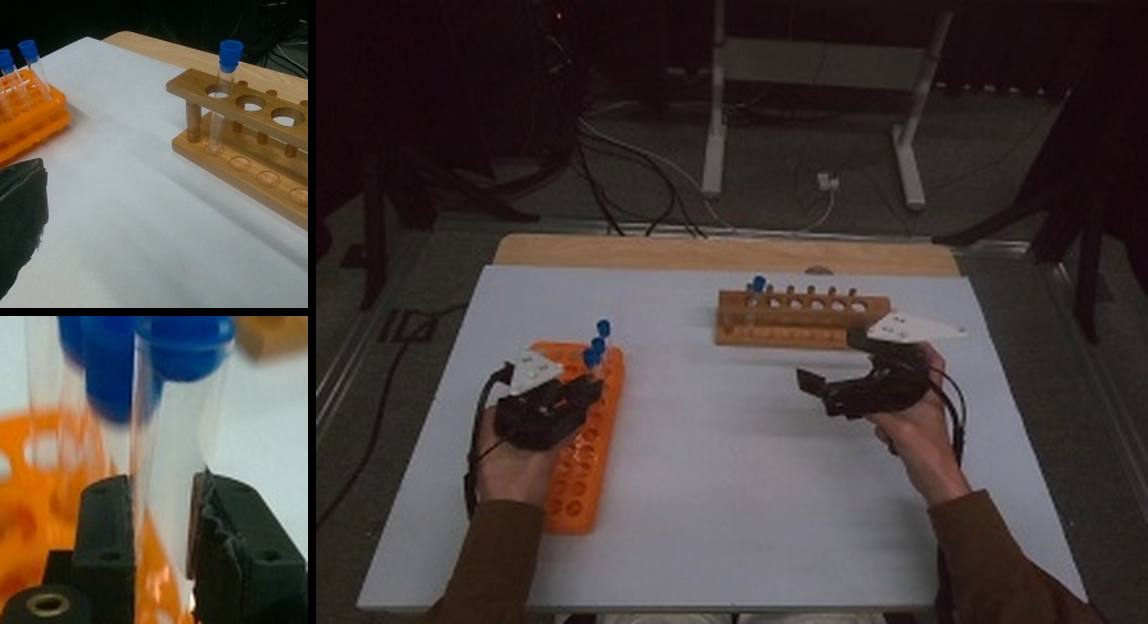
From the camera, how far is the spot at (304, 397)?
279 millimetres
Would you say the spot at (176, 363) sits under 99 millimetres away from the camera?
Yes
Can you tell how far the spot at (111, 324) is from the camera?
78 millimetres
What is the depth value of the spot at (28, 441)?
164 millimetres
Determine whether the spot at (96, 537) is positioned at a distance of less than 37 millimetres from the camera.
No
